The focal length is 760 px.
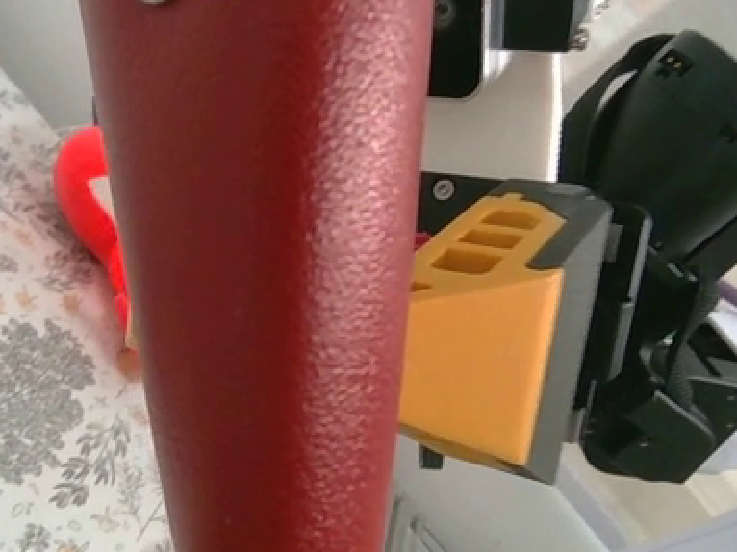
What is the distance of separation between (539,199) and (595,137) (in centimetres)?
10.1

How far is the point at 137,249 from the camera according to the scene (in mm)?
50

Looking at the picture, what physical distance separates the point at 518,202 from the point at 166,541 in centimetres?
40.0

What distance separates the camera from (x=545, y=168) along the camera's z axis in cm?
19.5

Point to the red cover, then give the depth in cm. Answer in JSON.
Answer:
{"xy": [268, 250], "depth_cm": 4.7}

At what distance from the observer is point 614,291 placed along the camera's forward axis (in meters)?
0.191

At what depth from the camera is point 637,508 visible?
833 millimetres

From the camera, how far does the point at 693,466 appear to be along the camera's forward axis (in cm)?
29.3

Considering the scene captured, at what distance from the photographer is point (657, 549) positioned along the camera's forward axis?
1.512 ft

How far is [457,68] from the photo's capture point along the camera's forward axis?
0.631ft

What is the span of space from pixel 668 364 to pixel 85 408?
370 mm

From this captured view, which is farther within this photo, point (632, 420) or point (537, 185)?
point (632, 420)

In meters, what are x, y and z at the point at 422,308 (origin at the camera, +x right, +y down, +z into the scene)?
(0.008, 0.005, 0.122)

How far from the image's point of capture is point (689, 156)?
0.243 metres

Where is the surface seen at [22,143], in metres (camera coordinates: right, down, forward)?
(-0.306, -0.119, 0.646)

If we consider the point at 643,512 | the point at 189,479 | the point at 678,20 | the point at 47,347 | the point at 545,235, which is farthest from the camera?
the point at 643,512

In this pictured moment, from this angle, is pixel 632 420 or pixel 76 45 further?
pixel 76 45

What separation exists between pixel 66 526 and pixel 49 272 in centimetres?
21.9
